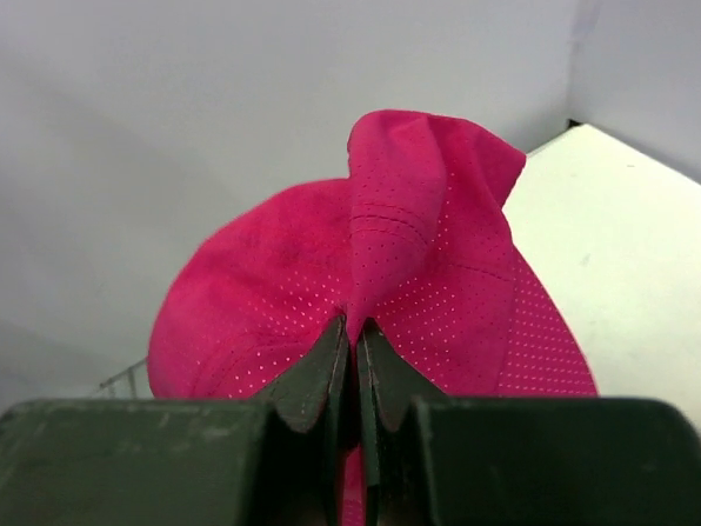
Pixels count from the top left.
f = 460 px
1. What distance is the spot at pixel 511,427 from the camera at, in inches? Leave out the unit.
1.2
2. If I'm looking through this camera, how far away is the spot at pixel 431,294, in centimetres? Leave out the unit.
17.0
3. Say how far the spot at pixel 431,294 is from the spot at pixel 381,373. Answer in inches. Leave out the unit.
3.2
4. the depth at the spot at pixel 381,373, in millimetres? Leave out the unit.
92
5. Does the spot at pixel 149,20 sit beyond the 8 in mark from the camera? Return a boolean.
True
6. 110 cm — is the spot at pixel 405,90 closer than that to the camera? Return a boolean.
True
